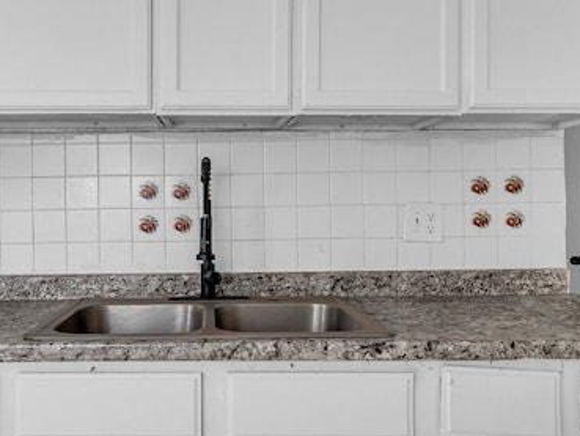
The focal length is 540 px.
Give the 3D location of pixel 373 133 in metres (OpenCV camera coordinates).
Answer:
(0.27, -0.28, 1.82)

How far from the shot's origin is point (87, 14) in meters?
1.35

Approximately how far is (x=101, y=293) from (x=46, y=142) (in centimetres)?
52

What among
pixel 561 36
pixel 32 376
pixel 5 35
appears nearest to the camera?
pixel 32 376

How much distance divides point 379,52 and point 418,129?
1.37ft

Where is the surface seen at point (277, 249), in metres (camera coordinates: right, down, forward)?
(-0.05, 0.10, 1.78)

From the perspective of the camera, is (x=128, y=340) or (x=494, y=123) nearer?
(x=128, y=340)

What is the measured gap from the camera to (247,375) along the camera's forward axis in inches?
46.6

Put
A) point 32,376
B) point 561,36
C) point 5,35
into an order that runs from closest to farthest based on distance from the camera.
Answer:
1. point 32,376
2. point 5,35
3. point 561,36

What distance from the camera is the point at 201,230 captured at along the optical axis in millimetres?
1634

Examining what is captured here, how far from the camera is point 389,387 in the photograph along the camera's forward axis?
48.3 inches

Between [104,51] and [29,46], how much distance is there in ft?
0.65

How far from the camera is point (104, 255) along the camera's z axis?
1.69 metres

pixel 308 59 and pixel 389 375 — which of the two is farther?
pixel 308 59

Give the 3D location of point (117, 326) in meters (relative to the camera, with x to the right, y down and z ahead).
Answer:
(-0.54, 0.34, 1.61)

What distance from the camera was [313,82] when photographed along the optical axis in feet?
4.80

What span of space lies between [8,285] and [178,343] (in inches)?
31.4

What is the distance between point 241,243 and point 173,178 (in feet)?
1.01

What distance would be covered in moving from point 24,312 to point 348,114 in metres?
1.07

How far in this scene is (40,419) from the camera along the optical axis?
1108 mm

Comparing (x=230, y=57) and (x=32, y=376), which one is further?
(x=230, y=57)

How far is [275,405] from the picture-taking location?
1189mm

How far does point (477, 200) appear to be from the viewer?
6.19 ft
